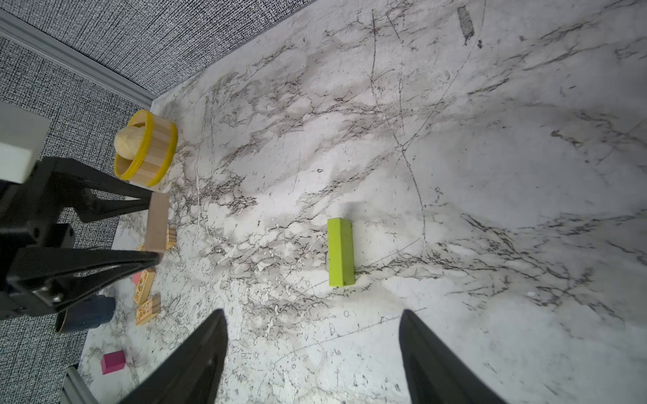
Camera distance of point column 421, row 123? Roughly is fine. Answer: 9 in or so.
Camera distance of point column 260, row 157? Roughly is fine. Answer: 14 in or so.
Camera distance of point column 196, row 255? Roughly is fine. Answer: 15 in or so.
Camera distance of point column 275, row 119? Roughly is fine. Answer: 14 in or so.
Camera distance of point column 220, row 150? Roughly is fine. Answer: 17 in or so.
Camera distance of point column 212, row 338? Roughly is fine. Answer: 3 in or so.
